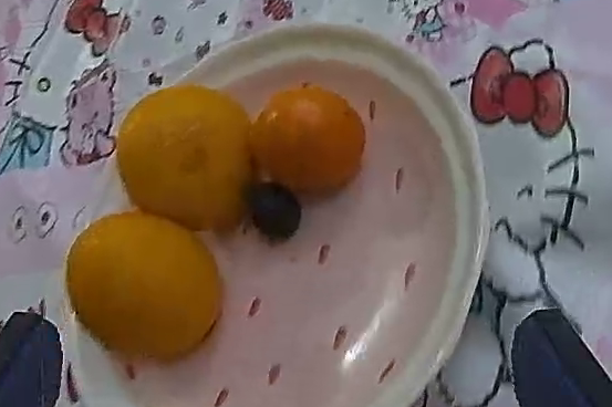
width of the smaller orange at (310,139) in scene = 4.5 cm
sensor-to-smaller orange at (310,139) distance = 26.2 cm
